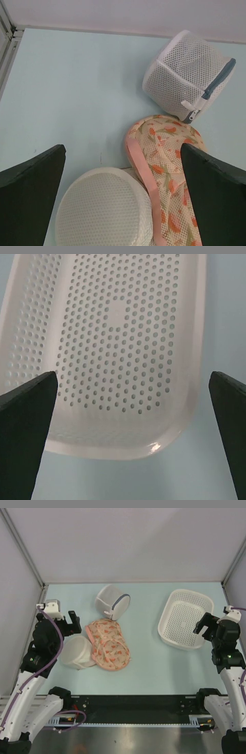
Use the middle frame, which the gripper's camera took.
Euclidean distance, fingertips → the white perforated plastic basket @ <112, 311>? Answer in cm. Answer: approximately 24.0 centimeters
